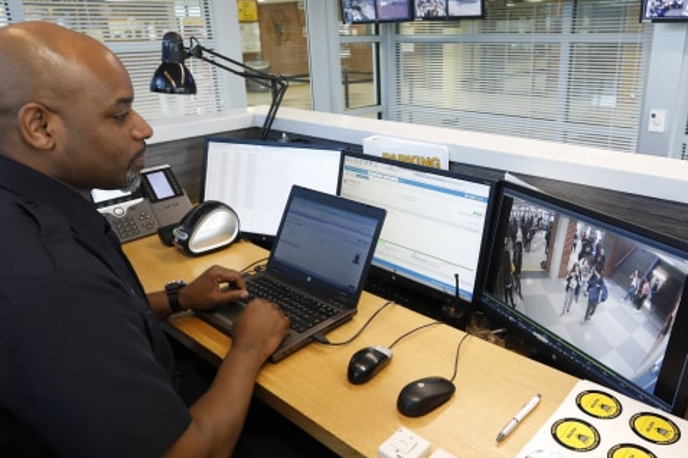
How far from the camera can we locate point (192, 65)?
4.06 m

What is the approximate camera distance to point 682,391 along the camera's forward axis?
2.64ft

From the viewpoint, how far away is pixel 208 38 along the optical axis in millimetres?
4099

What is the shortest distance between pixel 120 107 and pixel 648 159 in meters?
1.31

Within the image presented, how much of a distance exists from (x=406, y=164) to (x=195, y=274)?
2.39ft

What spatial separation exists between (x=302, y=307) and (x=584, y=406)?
686 mm

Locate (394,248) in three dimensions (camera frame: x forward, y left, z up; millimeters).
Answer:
(1438, -145, -52)

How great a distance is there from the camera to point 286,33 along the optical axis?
467cm

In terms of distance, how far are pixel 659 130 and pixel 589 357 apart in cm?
300

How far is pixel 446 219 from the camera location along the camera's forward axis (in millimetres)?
1289

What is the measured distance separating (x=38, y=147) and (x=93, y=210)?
0.16m

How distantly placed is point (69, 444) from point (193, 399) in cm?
49

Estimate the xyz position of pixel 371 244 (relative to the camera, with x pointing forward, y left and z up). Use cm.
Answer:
(126, -7, -3)

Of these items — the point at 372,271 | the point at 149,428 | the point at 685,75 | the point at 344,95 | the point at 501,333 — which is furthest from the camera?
the point at 344,95

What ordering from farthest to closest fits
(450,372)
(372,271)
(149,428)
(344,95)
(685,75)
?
1. (344,95)
2. (685,75)
3. (372,271)
4. (450,372)
5. (149,428)

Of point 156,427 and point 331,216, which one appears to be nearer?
point 156,427

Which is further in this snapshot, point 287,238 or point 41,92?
point 287,238

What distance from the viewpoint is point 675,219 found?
120cm

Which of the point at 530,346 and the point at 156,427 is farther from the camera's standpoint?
the point at 530,346

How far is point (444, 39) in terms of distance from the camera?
4.56m

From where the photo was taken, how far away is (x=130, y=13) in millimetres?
3708

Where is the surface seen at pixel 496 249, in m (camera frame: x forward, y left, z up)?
(1.20, -0.36, -0.05)

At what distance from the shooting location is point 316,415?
978 millimetres
